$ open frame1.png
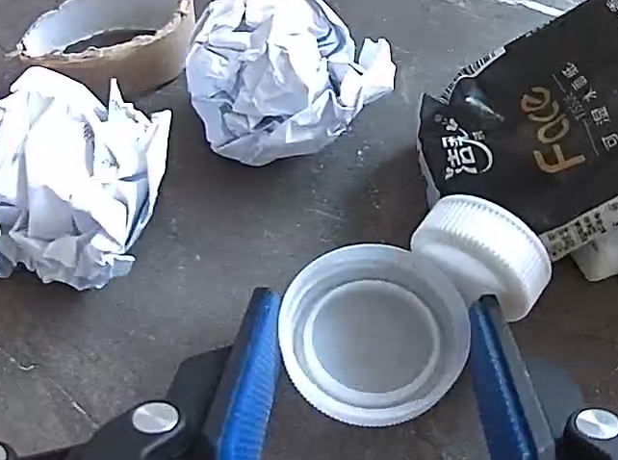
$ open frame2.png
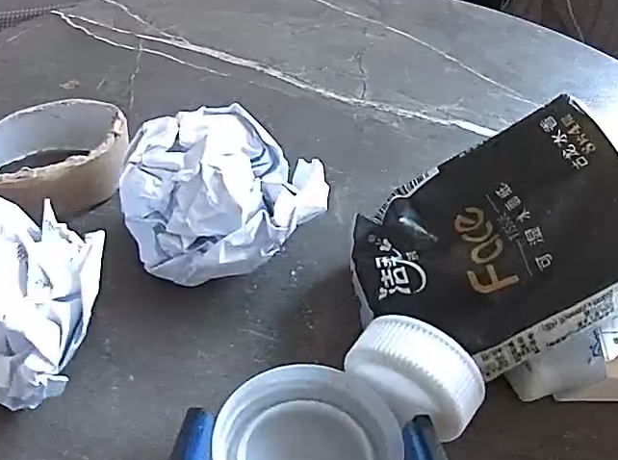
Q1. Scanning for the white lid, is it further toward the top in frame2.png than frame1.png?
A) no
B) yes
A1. A

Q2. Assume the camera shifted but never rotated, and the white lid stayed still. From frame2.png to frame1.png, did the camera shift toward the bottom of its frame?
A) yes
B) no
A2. A

